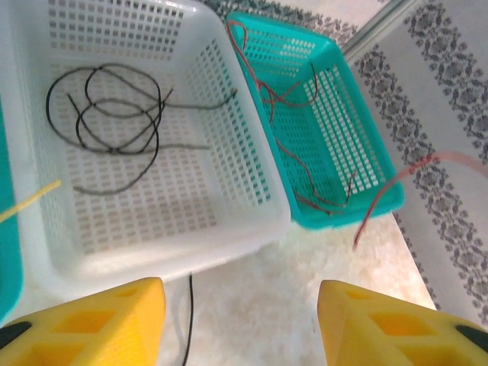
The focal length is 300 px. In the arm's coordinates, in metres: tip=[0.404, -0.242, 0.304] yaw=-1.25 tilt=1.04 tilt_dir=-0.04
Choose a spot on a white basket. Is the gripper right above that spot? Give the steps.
White basket: at (251, 233)
Going straight down, the gripper lands at: (98, 325)
Offset right in the picture ≈ 0.127 m
Offset up in the picture ≈ 0.096 m
Picture right, in the arm's axes = (cos(yaw), sin(yaw)) = (cos(-1.25), sin(-1.25)) = (0.315, -0.949)
Picture up, in the arm's axes = (-sin(yaw), cos(yaw)) = (0.949, 0.315)
Move = offset right * picture right + offset up * picture up = 0.127 * (0.315, -0.949) + 0.096 * (0.949, 0.315) = (0.131, -0.090) m
Target = tip + move = (0.404, -0.242) + (0.131, -0.090) = (0.535, -0.332) m
Distance to move = sqrt(0.131^2 + (-0.090)^2) = 0.159 m
Lined up (within 0.02 m)? 0.159 >= 0.02, so no
